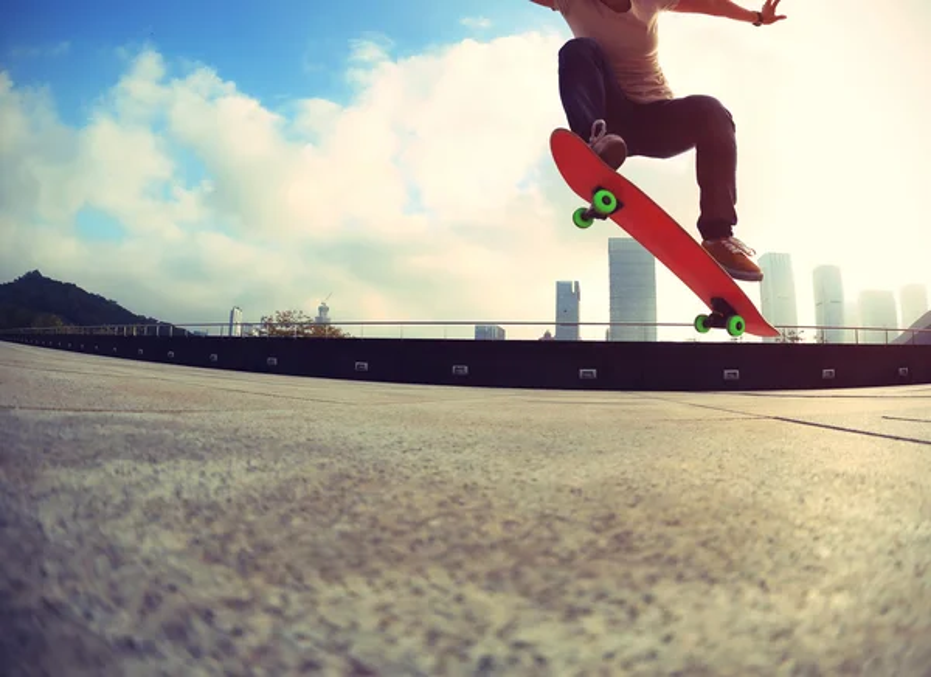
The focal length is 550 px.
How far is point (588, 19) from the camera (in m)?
1.400
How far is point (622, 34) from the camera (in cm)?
142.0
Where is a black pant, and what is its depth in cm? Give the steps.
Location: (655, 128)
Endpoints: (559, 56), (736, 188)
Apparent span = sqrt((736 - 559)^2 + (188 - 56)^2) = 221 px
Real span ≈ 56.8 cm
Distance = focal length * real span / apparent span = 550 * 56.8 / 221 = 141.4 cm
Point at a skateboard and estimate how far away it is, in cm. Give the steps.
Location: (655, 236)
Endpoints: (550, 137), (776, 336)
Apparent span = sqrt((776 - 550)^2 + (336 - 137)^2) = 301 px
Real span ≈ 78.9 cm
Distance = focal length * real span / apparent span = 550 * 78.9 / 301 = 144.2 cm
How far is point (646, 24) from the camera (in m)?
1.445
